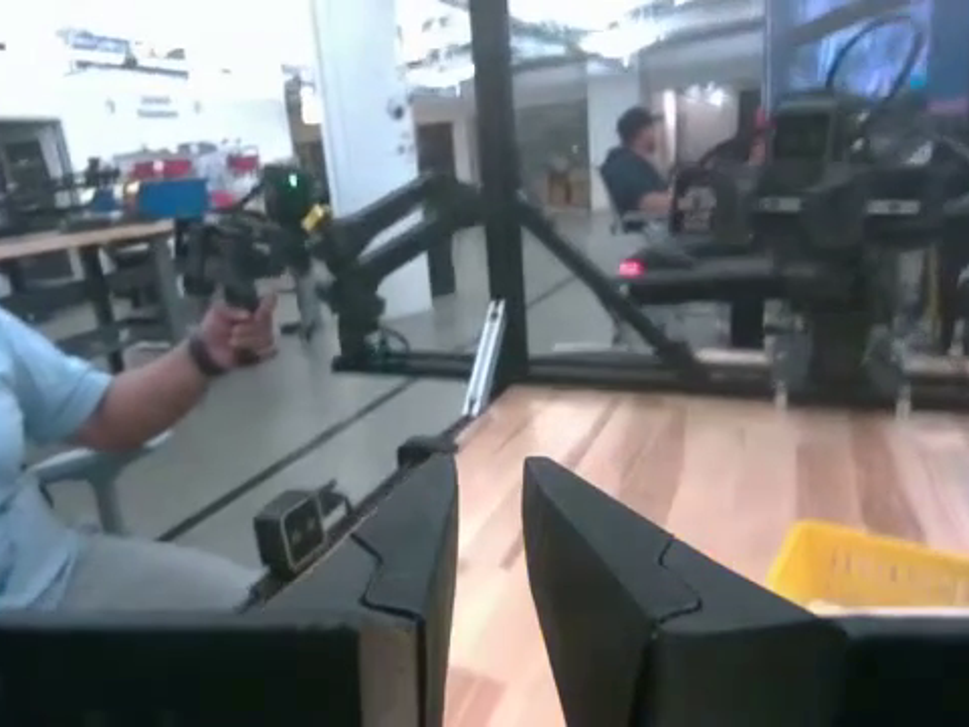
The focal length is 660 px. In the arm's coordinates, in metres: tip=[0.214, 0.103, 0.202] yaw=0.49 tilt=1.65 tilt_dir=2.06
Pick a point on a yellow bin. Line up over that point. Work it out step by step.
Yellow bin: pixel (840, 566)
Going straight down, the gripper lands: below the picture
Error right in the picture ≈ 0.208 m
Error up in the picture ≈ 0.219 m
Picture right, in the arm's axes = (cos(yaw), sin(yaw)) = (cos(0.49), sin(0.49)) = (0.882, 0.471)
Picture up, in the arm's axes = (-sin(yaw), cos(yaw)) = (-0.471, 0.882)
Move = error right × picture right + error up × picture up = 0.208 × (0.882, 0.471) + 0.219 × (-0.471, 0.882) = (0.080, 0.291) m
Target = tip + move = (0.214, 0.103) + (0.080, 0.291) = (0.294, 0.394) m
Length of the move = √(0.080² + 0.291²) = 0.302 m
Lined up to begin with (within 0.02 m)? 0.302 ≥ 0.02, so no
